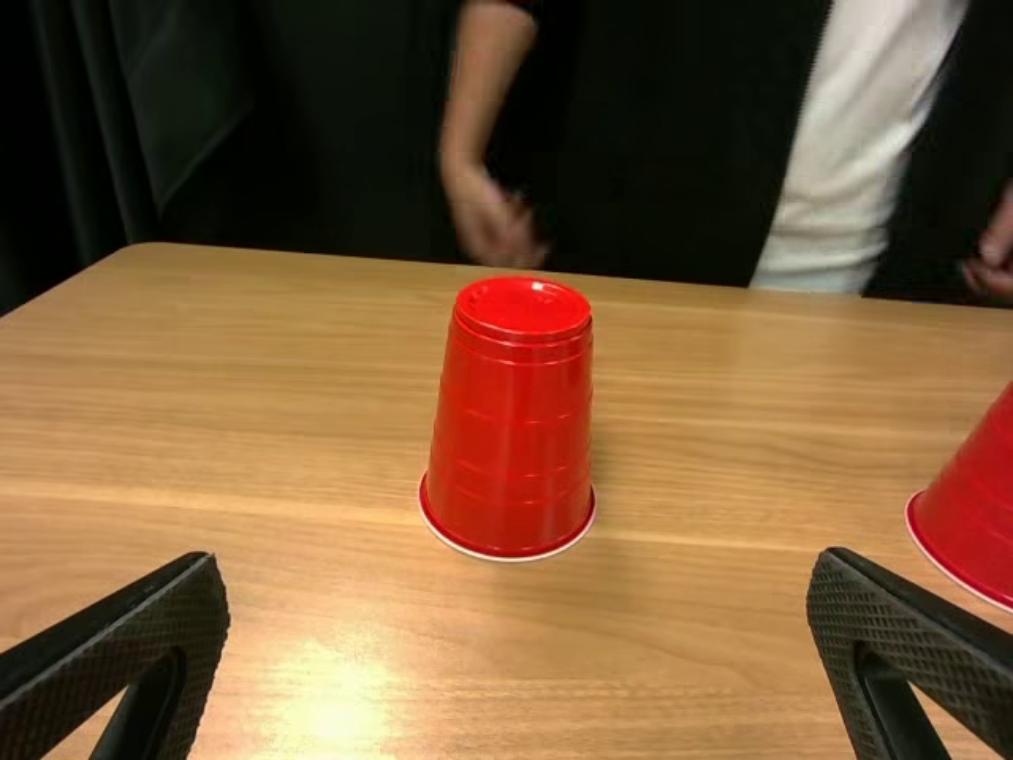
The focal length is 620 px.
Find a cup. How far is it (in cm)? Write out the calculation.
Position in the image: (504, 491)
Edge pixels: (507, 277), (507, 559)
Span in pixels = 559 - 277 = 282 px
Physical span ~ 13.4 cm
Depth = focal length * physical span / span in pixels = 620 * 13.4 / 282 = 29.5 cm
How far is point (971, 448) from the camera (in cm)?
30.5
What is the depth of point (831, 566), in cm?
7.7
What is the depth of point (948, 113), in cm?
57.3
